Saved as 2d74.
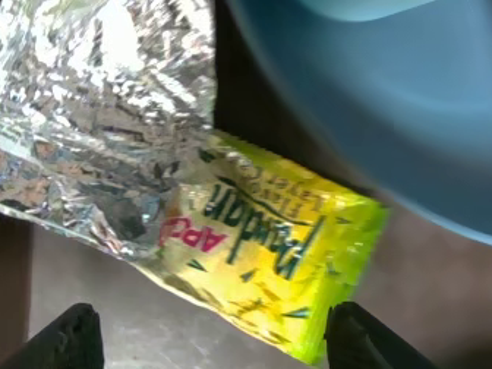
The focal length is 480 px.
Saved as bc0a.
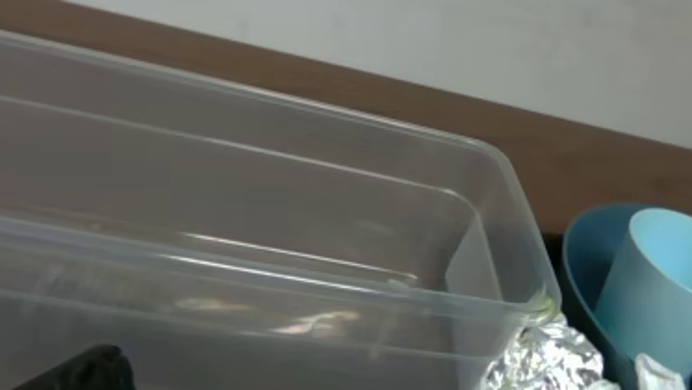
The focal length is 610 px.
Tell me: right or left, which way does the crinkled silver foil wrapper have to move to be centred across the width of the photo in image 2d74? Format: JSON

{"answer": "right"}

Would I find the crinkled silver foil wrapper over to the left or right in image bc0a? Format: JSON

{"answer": "right"}

